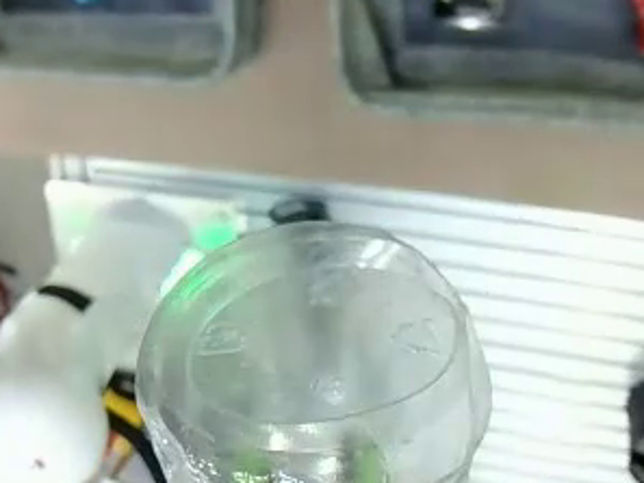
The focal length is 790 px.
Which is closer to the camera if you compare the point at (341, 72) and the point at (48, 124)?
The point at (341, 72)
Which is closer to the camera if you compare the point at (421, 40) and the point at (42, 258)?
The point at (421, 40)
Which is closer to the camera if you compare the point at (397, 20) and the point at (521, 386)?
The point at (397, 20)
camera to the point at (59, 40) distance pls
Use cm.
~64.6 cm
